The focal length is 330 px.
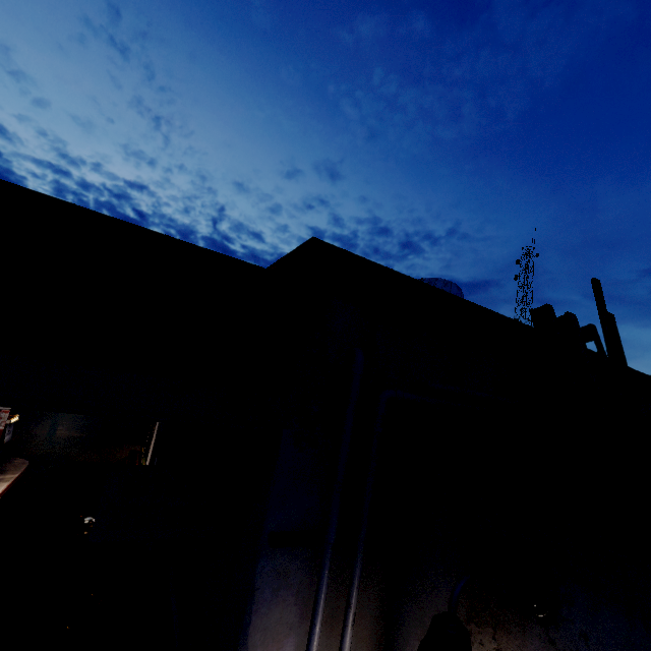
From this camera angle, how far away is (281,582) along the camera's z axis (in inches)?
64.8

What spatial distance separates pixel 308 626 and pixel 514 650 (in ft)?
3.16

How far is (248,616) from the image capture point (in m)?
1.56

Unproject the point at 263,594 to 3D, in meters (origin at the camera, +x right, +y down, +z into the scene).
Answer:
(-0.30, 1.32, 1.60)

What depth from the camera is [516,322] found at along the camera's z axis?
260cm

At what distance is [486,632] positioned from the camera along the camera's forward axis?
1.46 m

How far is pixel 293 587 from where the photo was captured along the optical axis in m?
1.67

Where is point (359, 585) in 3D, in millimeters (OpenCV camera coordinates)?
(180, 1371, 1717)

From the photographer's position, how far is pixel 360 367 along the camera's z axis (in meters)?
1.80

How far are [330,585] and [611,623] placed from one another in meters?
1.22

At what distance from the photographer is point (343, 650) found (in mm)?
1656

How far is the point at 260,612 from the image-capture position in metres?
1.59

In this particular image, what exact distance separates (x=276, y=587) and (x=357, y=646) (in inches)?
26.8

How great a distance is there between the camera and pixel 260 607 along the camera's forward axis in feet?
5.22

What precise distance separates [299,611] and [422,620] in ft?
2.18

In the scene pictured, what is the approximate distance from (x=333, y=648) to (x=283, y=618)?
387mm

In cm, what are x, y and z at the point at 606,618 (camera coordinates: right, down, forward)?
(99, 103, 114)
